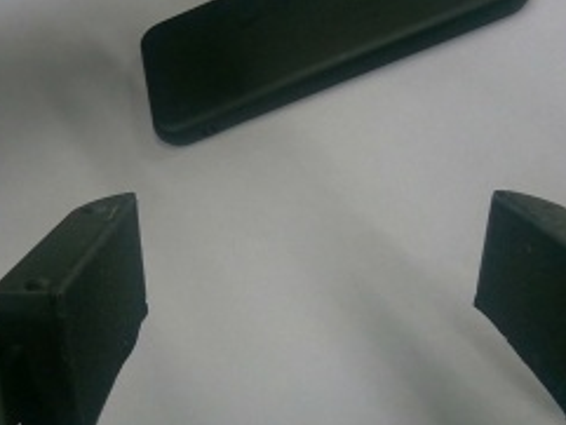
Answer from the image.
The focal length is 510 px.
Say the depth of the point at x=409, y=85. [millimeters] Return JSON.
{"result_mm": 202}

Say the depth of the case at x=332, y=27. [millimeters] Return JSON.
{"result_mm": 215}

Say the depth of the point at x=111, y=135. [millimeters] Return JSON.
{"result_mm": 234}

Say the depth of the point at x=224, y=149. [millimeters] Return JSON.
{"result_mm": 210}

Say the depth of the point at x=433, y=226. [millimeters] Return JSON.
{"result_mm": 167}

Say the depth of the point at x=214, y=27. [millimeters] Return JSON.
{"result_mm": 238}

